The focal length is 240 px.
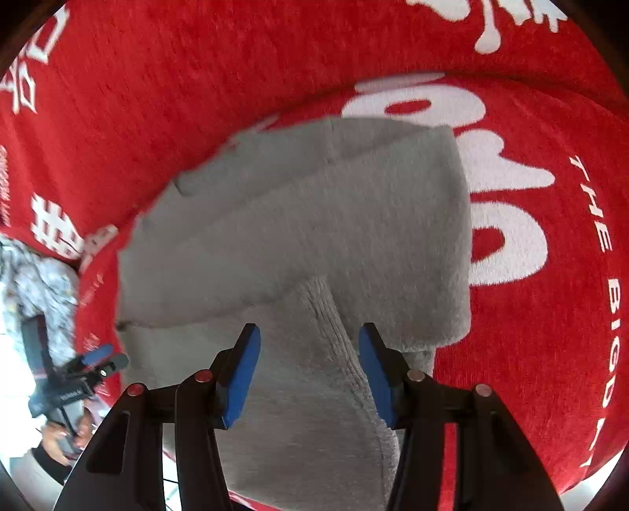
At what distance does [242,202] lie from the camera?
239 mm

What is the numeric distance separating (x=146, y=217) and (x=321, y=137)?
0.320 meters

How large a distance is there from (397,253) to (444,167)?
75 mm

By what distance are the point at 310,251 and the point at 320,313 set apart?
0.047m

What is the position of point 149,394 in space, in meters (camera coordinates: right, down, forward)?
(-0.061, 0.048, 0.067)

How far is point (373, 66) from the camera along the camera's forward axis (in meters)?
0.165

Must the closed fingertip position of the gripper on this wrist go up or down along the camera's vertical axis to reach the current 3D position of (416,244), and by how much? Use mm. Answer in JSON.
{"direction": "up", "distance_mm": 52}

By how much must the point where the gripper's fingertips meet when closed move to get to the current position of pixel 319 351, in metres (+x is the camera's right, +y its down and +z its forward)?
(0.005, 0.020, 0.030)

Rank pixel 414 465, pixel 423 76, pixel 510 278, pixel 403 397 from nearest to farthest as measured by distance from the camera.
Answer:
1. pixel 414 465
2. pixel 403 397
3. pixel 510 278
4. pixel 423 76

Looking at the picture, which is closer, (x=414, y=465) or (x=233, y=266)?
(x=414, y=465)

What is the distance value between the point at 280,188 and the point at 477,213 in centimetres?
16.3

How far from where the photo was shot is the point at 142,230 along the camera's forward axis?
33.8 cm

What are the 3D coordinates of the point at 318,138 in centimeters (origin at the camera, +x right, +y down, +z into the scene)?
(0.7, -12.5, 21.0)

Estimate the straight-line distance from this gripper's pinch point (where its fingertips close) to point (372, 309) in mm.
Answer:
45

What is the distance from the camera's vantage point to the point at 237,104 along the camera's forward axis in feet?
0.666

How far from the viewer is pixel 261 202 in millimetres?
213

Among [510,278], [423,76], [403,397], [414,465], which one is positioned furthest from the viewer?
[423,76]

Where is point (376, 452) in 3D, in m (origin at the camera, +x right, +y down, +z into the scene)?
(0.045, 0.127, 0.128)

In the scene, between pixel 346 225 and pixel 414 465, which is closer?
pixel 414 465

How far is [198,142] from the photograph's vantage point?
0.825 ft

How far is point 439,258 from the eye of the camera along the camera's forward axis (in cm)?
13.7

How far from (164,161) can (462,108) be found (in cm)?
36.3

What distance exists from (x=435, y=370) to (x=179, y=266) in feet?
0.905

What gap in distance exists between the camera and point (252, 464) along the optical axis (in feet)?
0.526

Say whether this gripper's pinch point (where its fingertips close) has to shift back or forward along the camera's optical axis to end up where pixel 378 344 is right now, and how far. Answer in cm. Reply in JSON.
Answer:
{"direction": "back", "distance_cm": 3.1}

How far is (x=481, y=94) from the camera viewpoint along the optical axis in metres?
0.150

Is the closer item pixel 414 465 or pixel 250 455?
pixel 414 465
